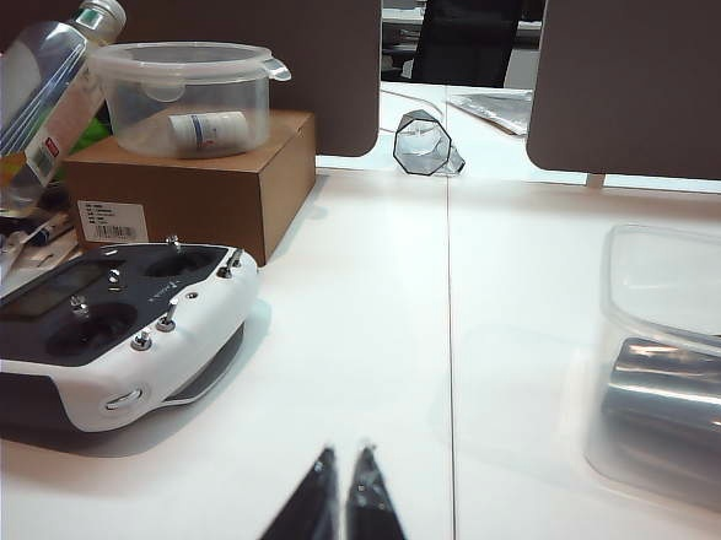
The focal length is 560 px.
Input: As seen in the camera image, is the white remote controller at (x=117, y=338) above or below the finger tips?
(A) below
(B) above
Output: B
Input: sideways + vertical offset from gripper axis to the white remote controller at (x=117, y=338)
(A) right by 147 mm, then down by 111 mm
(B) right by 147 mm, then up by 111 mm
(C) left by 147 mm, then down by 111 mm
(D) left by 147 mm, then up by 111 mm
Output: C
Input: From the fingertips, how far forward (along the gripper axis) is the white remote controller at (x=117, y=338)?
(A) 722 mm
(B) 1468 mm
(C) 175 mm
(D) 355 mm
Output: C
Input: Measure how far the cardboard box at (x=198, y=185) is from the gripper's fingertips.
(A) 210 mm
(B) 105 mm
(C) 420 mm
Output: C
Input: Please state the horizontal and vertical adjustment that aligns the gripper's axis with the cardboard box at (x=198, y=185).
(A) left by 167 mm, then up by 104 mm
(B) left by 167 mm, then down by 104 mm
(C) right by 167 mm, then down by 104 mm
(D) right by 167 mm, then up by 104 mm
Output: B
